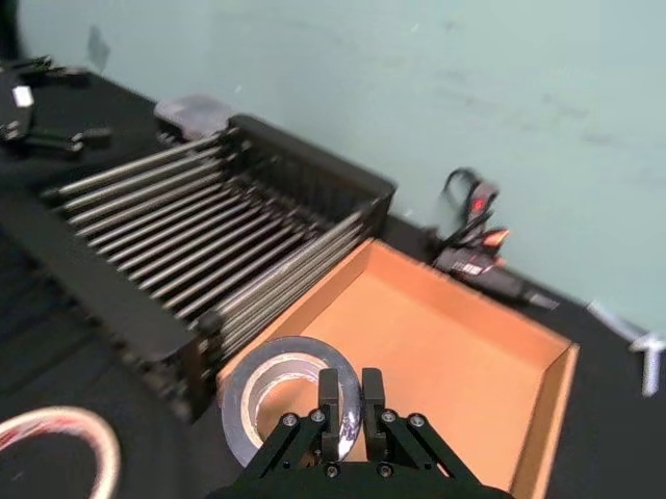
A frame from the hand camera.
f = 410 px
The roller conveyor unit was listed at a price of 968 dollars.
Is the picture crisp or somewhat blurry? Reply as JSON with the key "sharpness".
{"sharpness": "somewhat blurry"}
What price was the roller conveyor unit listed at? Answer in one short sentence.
It was listed at 968 dollars.
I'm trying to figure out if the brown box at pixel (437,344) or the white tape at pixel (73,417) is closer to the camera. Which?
white tape
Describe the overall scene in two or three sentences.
A dark-covered table stands against a pale blue-green wall. On it are an open brown box, a black frame with a row of metal rollers, rolls of tape and a dark tool-like object with a cable. A black two-fingered gripper reaches in from the bottom edge.
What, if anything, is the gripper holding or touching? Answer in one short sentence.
The gripper appears to have a grey roll of tape between or against its fingers.
